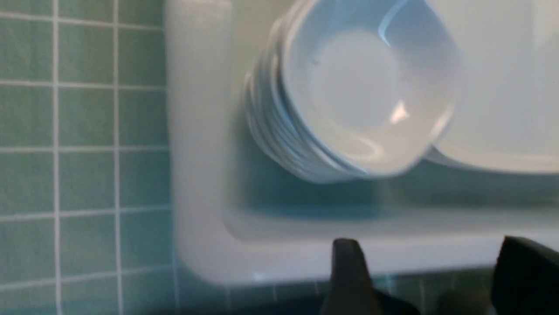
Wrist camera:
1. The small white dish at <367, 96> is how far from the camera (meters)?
0.262 m
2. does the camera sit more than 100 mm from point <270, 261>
Yes
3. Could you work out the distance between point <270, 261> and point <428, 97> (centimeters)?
15.7 cm
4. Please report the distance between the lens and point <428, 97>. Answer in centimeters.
26.4 cm
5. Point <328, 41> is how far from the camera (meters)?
0.251 m
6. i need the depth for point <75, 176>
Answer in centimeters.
28.1 cm
